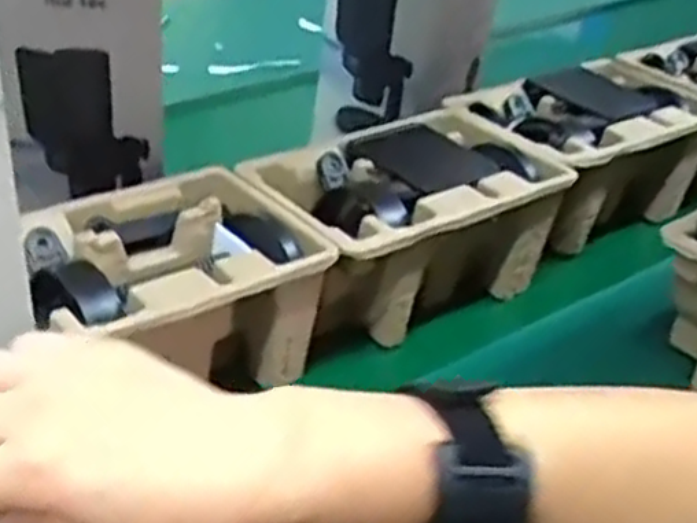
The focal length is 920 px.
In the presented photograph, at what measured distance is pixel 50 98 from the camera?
2.257 ft

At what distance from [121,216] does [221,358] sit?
120mm

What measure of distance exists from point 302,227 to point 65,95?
0.210 metres

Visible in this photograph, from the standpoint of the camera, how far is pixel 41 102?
2.260 feet

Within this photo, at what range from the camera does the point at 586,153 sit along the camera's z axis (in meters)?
0.772

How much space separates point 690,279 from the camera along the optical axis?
650 millimetres

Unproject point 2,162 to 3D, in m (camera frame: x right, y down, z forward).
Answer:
(-0.124, -0.035, 0.329)

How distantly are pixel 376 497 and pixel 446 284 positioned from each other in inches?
18.33

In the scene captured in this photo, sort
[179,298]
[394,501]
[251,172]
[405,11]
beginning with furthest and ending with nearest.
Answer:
[405,11] → [251,172] → [179,298] → [394,501]

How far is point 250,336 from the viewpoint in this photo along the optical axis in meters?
0.629

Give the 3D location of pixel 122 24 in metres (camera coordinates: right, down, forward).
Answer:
(-0.159, -0.164, 0.663)

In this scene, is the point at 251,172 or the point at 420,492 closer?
the point at 420,492

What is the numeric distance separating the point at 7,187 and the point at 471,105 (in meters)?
0.565

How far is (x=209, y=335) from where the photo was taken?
62.1 cm

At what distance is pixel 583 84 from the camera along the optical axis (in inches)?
36.52

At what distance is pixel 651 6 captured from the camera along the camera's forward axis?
203.2 centimetres

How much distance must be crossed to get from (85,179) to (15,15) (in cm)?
12.6

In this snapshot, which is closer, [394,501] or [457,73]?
[394,501]

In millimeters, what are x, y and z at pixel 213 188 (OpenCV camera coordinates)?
(-100, -52, 681)

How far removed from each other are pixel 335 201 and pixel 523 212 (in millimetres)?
140

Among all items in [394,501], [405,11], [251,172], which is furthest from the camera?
[405,11]

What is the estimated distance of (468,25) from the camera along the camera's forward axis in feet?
3.113
